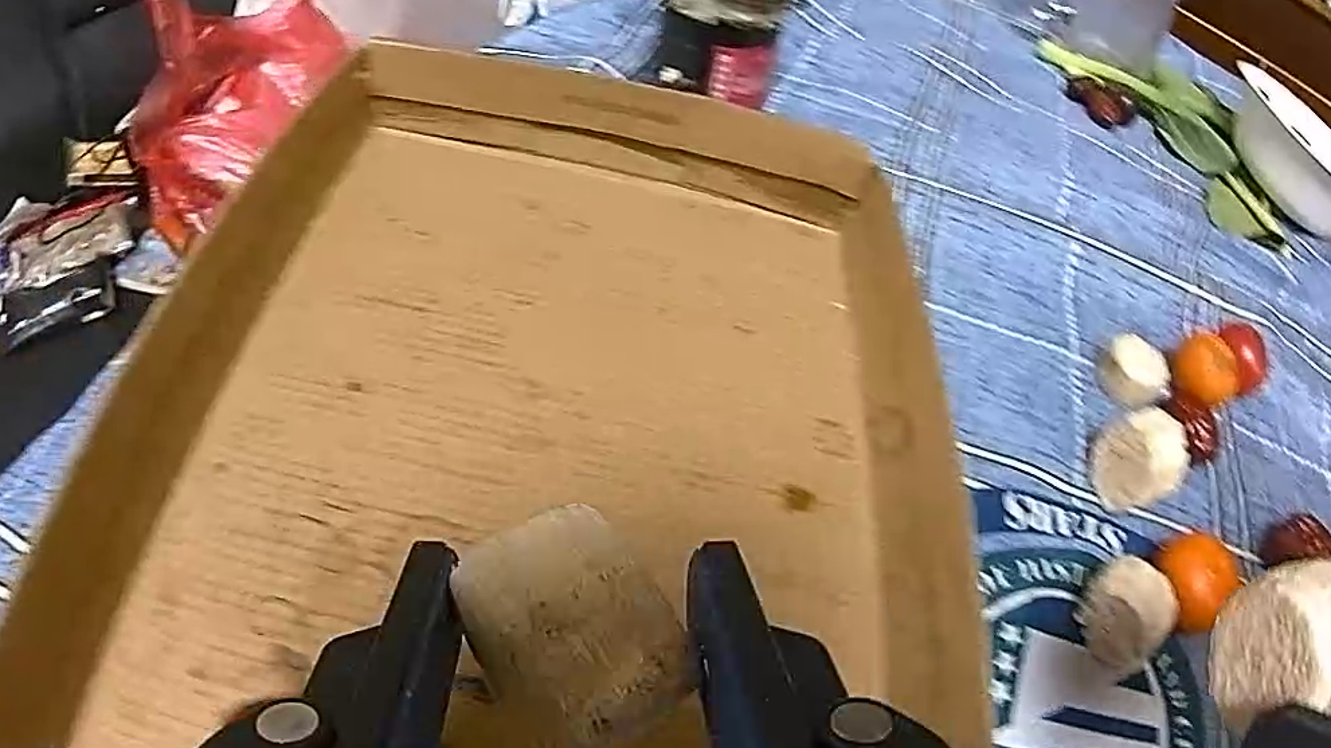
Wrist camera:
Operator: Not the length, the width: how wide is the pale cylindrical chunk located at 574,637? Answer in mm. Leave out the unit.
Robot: 27
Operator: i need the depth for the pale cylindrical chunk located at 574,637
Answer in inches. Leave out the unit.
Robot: 4
